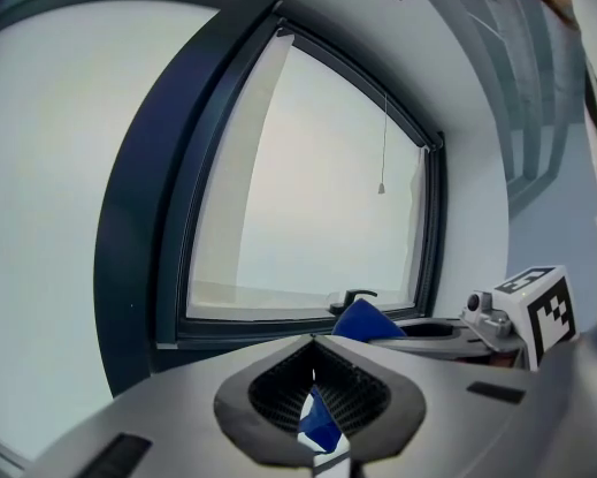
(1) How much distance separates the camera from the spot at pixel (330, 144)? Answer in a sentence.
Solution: Along the camera's viewing axis, the spot at pixel (330, 144) is 440 millimeters out.
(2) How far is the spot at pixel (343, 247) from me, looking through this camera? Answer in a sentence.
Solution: The spot at pixel (343, 247) appears at a camera distance of 463 millimeters.
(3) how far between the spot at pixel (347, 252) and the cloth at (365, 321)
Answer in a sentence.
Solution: A string stretched from the spot at pixel (347, 252) to the cloth at (365, 321) would measure 339 millimeters.
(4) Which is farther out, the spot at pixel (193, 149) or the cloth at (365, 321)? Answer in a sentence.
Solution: Between the spot at pixel (193, 149) and the cloth at (365, 321), the one lying at greater depth is the spot at pixel (193, 149).
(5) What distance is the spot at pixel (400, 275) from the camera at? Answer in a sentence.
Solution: Seen from the camera, the spot at pixel (400, 275) lies at a depth of 612 millimeters.
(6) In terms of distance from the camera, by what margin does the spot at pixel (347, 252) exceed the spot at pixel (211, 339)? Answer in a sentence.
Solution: Measured from the camera, the spot at pixel (347, 252) sits behind the spot at pixel (211, 339) by 226 millimeters.
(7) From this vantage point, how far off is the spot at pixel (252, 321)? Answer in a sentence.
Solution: The spot at pixel (252, 321) appears at a camera distance of 297 millimeters.
